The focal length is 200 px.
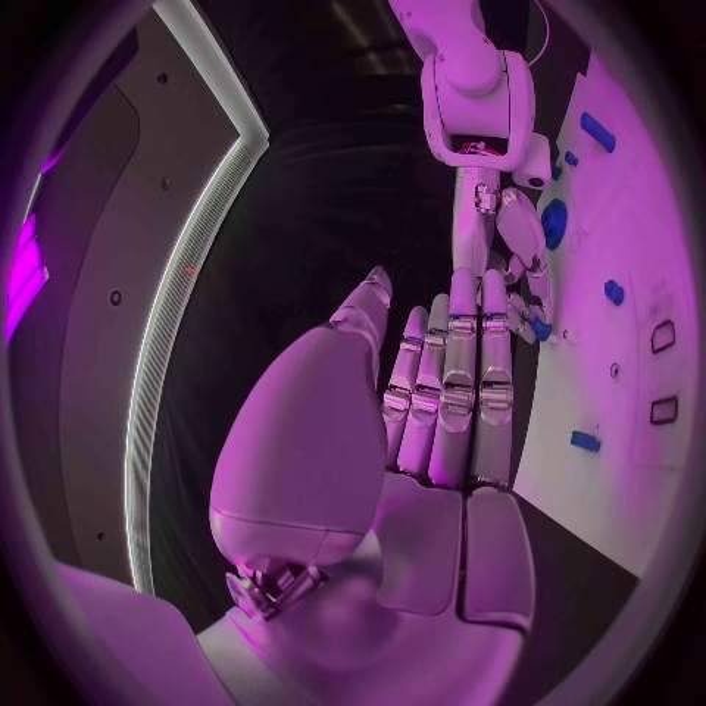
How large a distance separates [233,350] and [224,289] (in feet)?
1.094

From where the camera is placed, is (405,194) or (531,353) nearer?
(531,353)

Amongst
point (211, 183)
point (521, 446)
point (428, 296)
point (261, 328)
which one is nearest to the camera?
point (521, 446)

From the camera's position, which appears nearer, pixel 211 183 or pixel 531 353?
pixel 531 353

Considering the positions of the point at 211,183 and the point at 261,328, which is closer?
the point at 261,328

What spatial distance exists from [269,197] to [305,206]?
1.120 ft

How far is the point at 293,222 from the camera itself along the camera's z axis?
0.841m

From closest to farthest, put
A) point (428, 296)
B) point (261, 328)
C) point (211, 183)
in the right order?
point (428, 296), point (261, 328), point (211, 183)

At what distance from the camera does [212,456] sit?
69.0cm

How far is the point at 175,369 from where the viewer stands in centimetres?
90.7

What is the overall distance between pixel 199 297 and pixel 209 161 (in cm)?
83.4

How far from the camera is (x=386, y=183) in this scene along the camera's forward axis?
73.0cm

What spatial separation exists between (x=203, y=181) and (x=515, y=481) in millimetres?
1821

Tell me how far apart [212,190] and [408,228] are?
1.368m

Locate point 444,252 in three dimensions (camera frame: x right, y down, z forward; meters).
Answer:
(0.288, -0.266, 0.590)

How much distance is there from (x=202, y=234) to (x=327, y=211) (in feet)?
3.124

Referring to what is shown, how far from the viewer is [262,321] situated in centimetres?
75.3

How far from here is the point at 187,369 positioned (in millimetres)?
864

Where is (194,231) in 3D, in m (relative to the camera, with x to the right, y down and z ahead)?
(-1.072, -0.649, 0.978)

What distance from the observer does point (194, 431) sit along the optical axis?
751mm

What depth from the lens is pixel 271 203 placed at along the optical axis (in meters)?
0.957

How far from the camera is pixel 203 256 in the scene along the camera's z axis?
106.0 cm

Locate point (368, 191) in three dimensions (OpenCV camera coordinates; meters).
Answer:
(0.049, -0.547, 0.744)
